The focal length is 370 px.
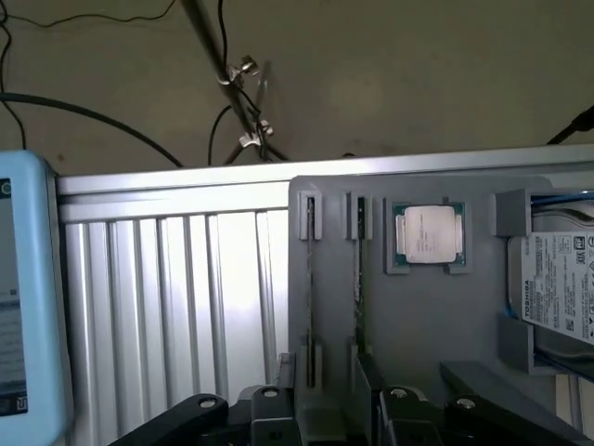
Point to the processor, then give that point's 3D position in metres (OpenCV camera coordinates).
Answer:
[427, 232], at (0.097, 0.004, 0.269)

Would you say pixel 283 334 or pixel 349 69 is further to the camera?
pixel 349 69

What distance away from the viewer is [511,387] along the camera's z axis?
23.2 cm

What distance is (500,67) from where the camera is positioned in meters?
1.152

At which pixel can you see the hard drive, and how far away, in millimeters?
[561,288], 220 millimeters

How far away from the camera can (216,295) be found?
28.9cm

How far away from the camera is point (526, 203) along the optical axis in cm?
24.7

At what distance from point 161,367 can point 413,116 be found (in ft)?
3.539

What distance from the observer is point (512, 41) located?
45.57 inches

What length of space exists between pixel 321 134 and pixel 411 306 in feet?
3.011

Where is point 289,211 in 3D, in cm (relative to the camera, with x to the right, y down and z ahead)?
(-0.6, -1.2, 28.4)

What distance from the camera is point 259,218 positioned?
29.2 cm

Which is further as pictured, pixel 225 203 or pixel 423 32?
pixel 423 32

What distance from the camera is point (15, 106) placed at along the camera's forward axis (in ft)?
3.701

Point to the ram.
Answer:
(359, 279)

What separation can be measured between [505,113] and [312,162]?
3.659ft

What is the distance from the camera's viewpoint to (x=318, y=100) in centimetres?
113.5

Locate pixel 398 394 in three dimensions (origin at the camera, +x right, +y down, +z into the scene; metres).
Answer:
(0.028, 0.045, 0.099)

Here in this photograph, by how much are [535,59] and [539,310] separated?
1.244m

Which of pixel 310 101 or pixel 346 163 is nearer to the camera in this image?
pixel 346 163

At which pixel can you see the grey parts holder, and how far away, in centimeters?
(418, 316), 28.1 centimeters
